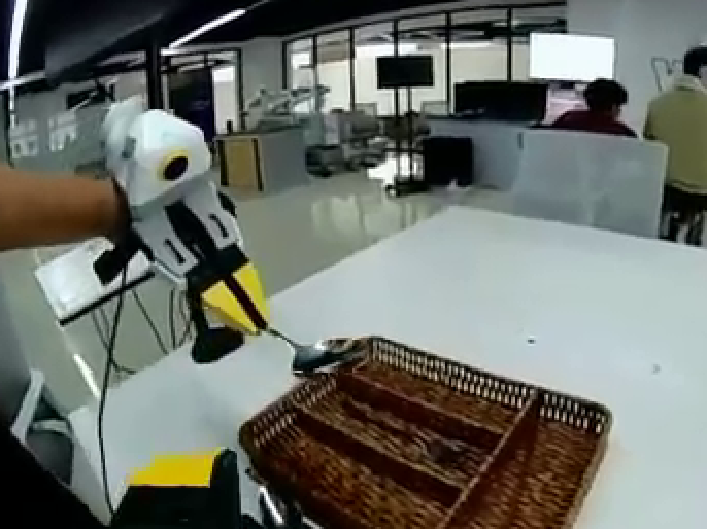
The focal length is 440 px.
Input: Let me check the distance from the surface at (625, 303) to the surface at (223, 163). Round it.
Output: 570 cm.
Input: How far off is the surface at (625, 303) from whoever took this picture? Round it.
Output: 69 cm.
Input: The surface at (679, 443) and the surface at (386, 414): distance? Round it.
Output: 37 cm.
